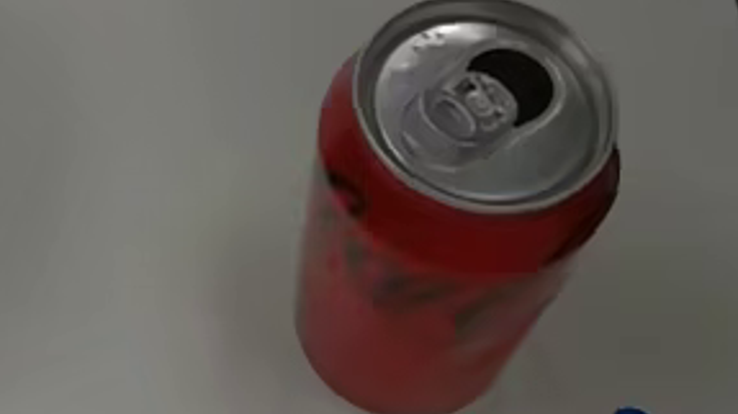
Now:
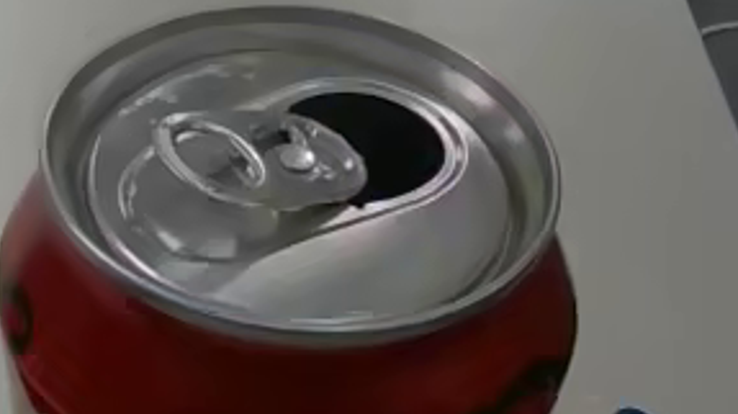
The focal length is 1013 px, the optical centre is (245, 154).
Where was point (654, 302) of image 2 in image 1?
[642, 53]
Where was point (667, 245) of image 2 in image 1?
[651, 5]
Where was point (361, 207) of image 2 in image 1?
[514, 128]
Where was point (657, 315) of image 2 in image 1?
[644, 63]
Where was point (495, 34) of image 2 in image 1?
out of view
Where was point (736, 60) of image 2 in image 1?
out of view
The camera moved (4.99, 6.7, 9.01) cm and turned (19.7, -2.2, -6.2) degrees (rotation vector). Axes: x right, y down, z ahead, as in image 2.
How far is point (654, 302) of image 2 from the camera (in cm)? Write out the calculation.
Same point in image 1: (642, 53)
Lens distortion: small
With the camera's turn undone = (642, 53) rotated by (-19.7, 2.2, 6.2) degrees = (692, 456)
Parallax in y = 456 − 302 = 154 px
Pixels from centre = 456 − 154 = 302 px
Depth = (focal length × move down − pixels from centre × move ahead) / parallax = (1013 × 6.7 − 302 × 9.01) / 154 = (6787.1 − 2721.02) / 154 = 4066.08 / 154 = 26.4 cm
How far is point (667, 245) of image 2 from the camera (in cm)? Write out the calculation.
Same point in image 1: (651, 5)
Lens distortion: small
With the camera's turn undone = (651, 5) rotated by (-19.7, 2.2, 6.2) degrees = (699, 406)
Parallax in y = 406 − 245 = 161 px
Pixels from centre = 406 − 154 = 252 px
Depth = (focal length × move down − pixels from centre × move ahead) / parallax = (1013 × 6.7 − 252 × 9.01) / 161 = (6787.1 − 2270.52) / 161 = 4516.58 / 161 = 28.1 cm
